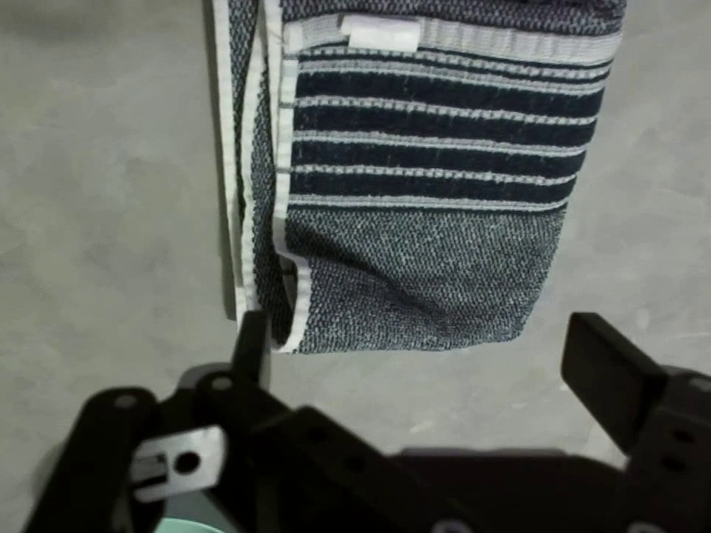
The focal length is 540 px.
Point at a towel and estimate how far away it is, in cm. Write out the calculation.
Location: (409, 106)
Opposite edges: (226, 176), (575, 176)
Span in pixels = 575 - 226 = 349 px
True span: about 20.8 cm
Distance from the camera = focal length * true span / span in pixels = 540 * 20.8 / 349 = 32.2 cm
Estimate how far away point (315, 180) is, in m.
0.314
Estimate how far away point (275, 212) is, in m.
0.324
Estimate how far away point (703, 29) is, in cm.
33.1
